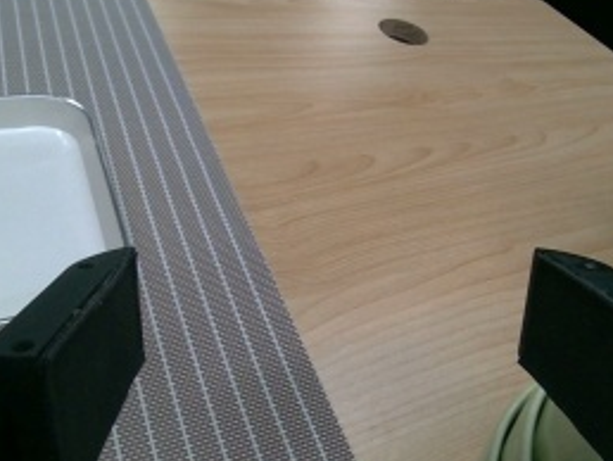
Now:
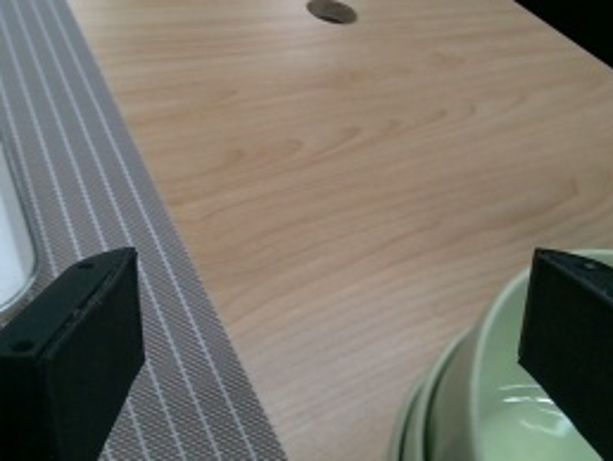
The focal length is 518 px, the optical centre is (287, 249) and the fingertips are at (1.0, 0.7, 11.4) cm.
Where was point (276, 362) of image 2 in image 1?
[349, 373]
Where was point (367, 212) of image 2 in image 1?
[439, 232]
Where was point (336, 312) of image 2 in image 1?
[408, 329]
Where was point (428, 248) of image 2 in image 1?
[500, 273]
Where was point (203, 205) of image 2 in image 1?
[279, 213]
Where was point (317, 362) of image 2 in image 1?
[389, 377]
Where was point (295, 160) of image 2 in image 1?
[369, 176]
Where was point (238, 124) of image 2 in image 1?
[313, 137]
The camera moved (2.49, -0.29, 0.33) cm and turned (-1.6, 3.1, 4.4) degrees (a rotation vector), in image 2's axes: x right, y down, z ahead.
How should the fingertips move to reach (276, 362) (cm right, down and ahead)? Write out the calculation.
In image 1: (349, 373)
Lens distortion: small
Without the rotation = (349, 373) rotated by (1.6, -3.1, -4.4) degrees = (329, 353)
Disparity in x = 329 − 276 = 53 px
Pixels from centre = 329 − 287 = 42 px
Depth = (focal length × move right − pixels from centre × move ahead) / disparity = (518 × 2.49 − 42 × 0.33) / 53 = (1289.82 − 13.86) / 53 = 1275.96 / 53 = 24.1 cm
Right of the camera = (x − centre x) × depth / focal length = (276 − 287) × 24.1 / 518 = -0.5 cm
Down from the camera = (y − centre y) × depth / focal length = (362 − 249) × 24.1 / 518 = 5.3 cm
From the fingertips = (right, down, depth) − fingertips = (-0.5, 5.3, 24.1) − (1.0, 0.7, 11.4) = (-1.5, 4.6, 12.7) cm
Between the fingers? no
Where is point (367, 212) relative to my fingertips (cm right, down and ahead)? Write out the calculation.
In image 1: (439, 232)
Lens distortion: small
Without the rotation = (439, 232) rotated by (1.6, -3.1, -4.4) degrees = (407, 207)
Disparity in x = 407 − 367 = 40 px
Pixels from centre = 407 − 287 = 120 px
Depth = (focal length × move right − pixels from centre × move ahead) / disparity = (518 × 2.49 − 120 × 0.33) / 40 = (1289.82 − 39.6) / 40 = 1250.22 / 40 = 31.3 cm
Right of the camera = (x − centre x) × depth / focal length = (367 − 287) × 31.3 / 518 = 4.8 cm
Down from the camera = (y − centre y) × depth / focal length = (212 − 249) × 31.3 / 518 = -2.2 cm
From the fingertips = (right, down, depth) − fingertips = (4.8, -2.2, 31.3) − (1.0, 0.7, 11.4) = (3.8, -2.9, 19.9) cm
Between the fingers? no
